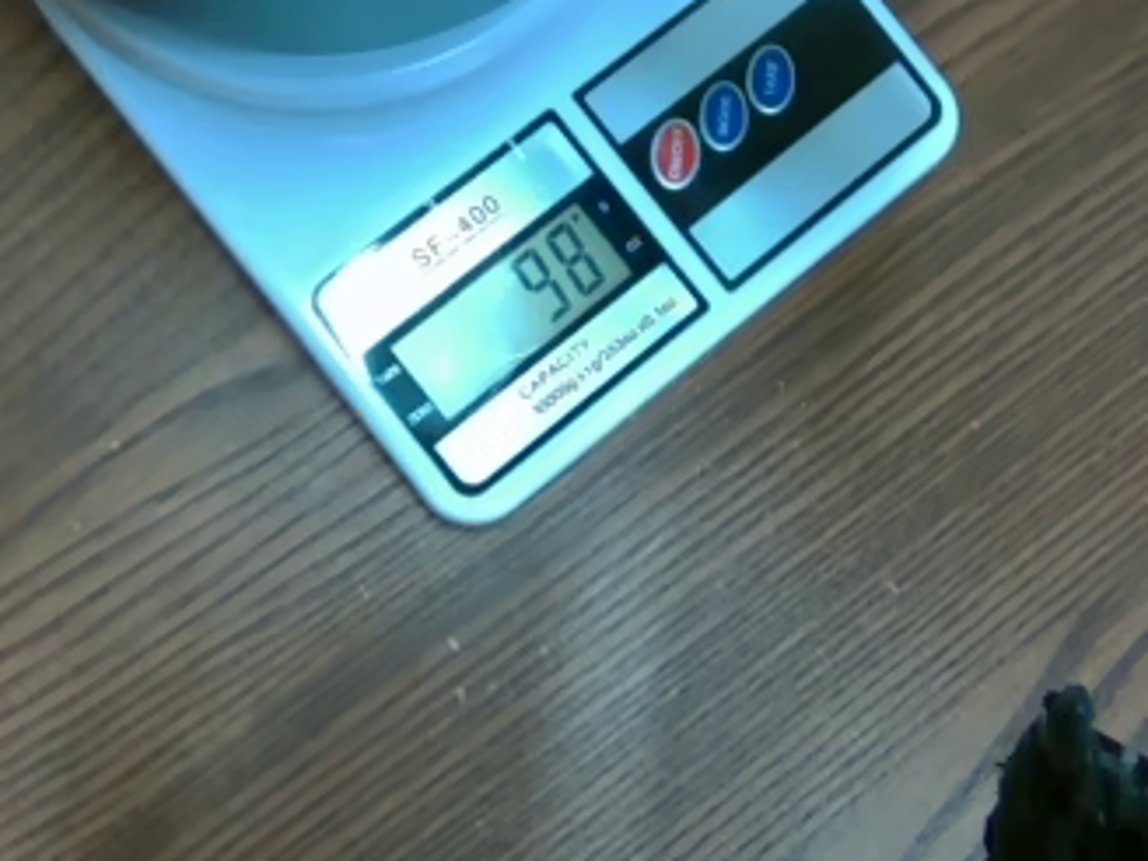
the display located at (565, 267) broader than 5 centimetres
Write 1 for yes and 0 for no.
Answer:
0
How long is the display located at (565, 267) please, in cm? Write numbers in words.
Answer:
Five centimetres
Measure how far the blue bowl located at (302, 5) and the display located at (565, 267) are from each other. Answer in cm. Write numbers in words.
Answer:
Nine centimetres
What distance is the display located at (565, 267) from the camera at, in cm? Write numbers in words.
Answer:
Twenty-five centimetres
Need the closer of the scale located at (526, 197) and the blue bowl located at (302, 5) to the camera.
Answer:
The blue bowl
